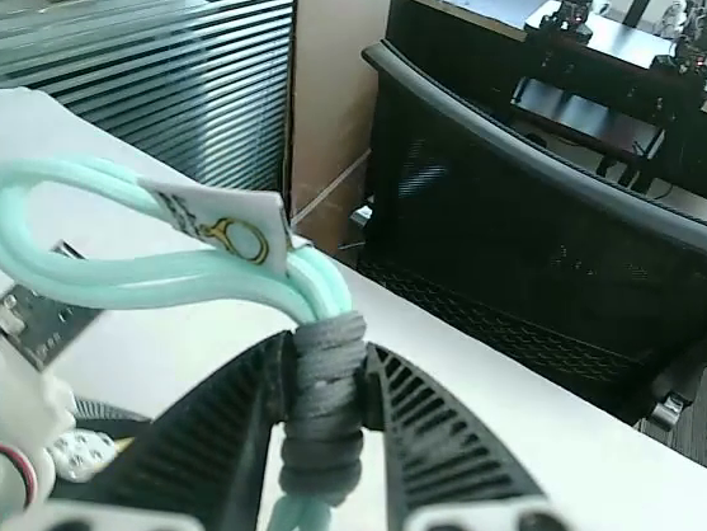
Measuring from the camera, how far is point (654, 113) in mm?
1385

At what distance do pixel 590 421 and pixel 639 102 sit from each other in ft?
3.620

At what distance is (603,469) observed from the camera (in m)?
0.515

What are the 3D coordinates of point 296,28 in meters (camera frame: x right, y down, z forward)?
(-0.115, -0.477, 1.150)

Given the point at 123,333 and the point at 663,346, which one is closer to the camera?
the point at 123,333

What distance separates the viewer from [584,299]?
2.333ft

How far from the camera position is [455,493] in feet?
0.277

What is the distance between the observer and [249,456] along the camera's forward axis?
9.7cm

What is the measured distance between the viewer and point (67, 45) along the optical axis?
0.828 meters

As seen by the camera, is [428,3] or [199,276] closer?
[199,276]

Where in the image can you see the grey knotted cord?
(326,399)

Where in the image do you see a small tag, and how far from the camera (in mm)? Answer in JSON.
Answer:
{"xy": [230, 226], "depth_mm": 123}

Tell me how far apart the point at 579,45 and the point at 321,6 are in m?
0.637

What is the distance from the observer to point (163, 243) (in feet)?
1.941

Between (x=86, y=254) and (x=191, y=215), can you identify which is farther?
(x=86, y=254)

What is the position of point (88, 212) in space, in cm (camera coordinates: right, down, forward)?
(-27.7, -5.5, 59.8)

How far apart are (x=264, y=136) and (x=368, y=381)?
135.0cm

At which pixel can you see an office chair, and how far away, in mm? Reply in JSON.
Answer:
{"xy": [541, 247], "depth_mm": 690}

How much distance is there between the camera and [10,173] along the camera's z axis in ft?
0.429

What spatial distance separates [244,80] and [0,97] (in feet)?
1.920
